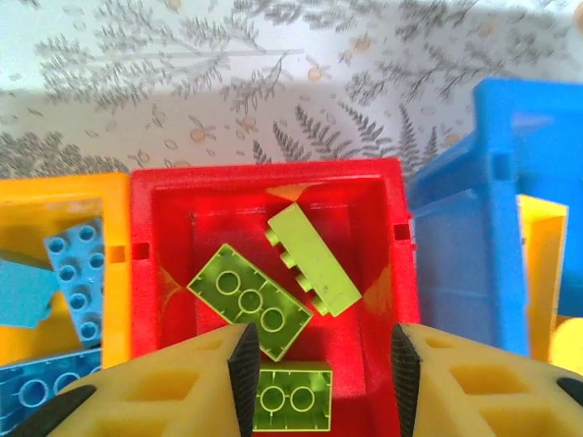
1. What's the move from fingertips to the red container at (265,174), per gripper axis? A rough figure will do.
left: 2 cm, then up: 1 cm, then forward: 9 cm
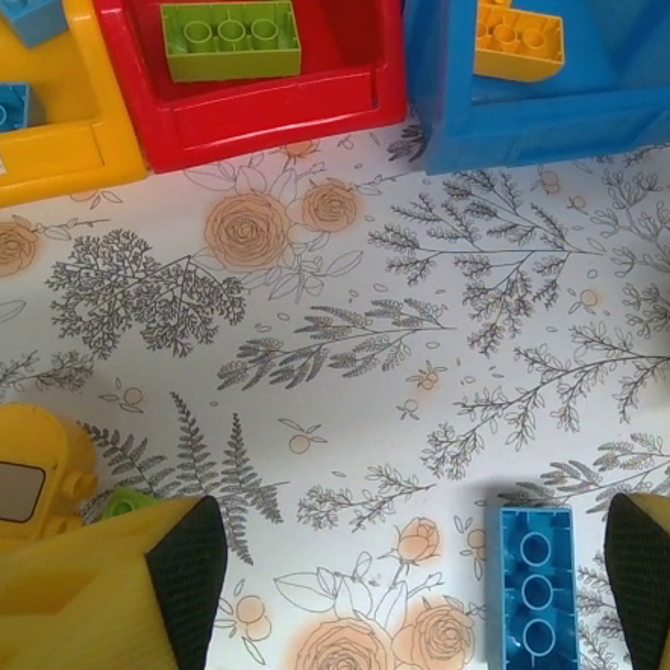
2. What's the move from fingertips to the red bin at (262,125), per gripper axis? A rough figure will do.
left: 7 cm, then up: 3 cm, then forward: 20 cm
